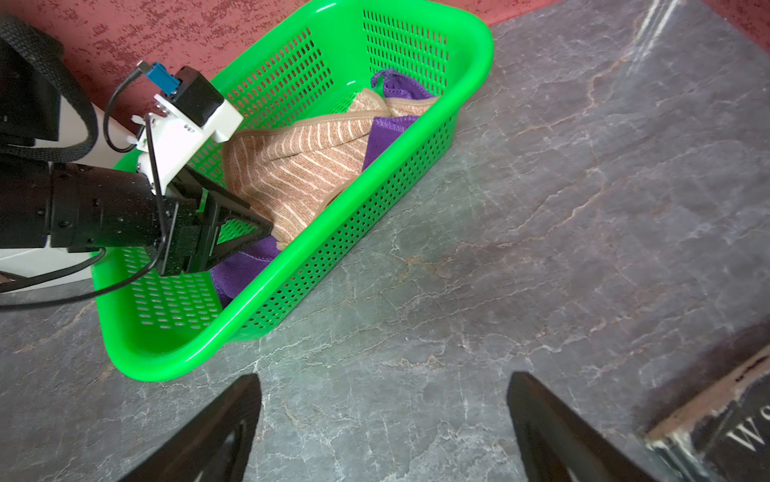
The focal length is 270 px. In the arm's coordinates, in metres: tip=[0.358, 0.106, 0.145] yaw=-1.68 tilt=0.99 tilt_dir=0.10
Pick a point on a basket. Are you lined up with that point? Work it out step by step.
Basket: at (300, 74)
Where the gripper would land if it went straight down: (433, 394)
Offset right in the image ~ -0.139 m
Offset up in the image ~ 0.348 m
Image right, in the arm's axes = (cos(yaw), sin(yaw)) = (cos(-1.68), sin(-1.68)) = (-0.109, -0.994)
Image up, in the arm's axes = (-sin(yaw), cos(yaw)) = (0.994, -0.109)
Move = offset right * image right + offset up * image up = -0.139 * (-0.109, -0.994) + 0.348 * (0.994, -0.109) = (0.361, 0.100) m
New position = tip + move = (0.358, 0.106) + (0.361, 0.100) = (0.719, 0.206) m
Length of the move = sqrt(0.361**2 + 0.100**2) = 0.375 m
Lined up (within 0.02 m)? 0.375 >= 0.02, so no
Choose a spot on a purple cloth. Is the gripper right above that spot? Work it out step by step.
Purple cloth: at (399, 86)
Where the gripper would land if it went straight down: (433, 394)
Offset right in the image ~ -0.012 m
Offset up in the image ~ 0.308 m
Image right, in the arm's axes = (cos(yaw), sin(yaw)) = (cos(-1.68), sin(-1.68)) = (-0.109, -0.994)
Image up, in the arm's axes = (-sin(yaw), cos(yaw)) = (0.994, -0.109)
Move = offset right * image right + offset up * image up = -0.012 * (-0.109, -0.994) + 0.308 * (0.994, -0.109) = (0.307, -0.022) m
New position = tip + move = (0.358, 0.106) + (0.307, -0.022) = (0.665, 0.084) m
Length of the move = sqrt(0.307**2 + (-0.022)**2) = 0.308 m
Lined up (within 0.02 m)? 0.308 >= 0.02, so no
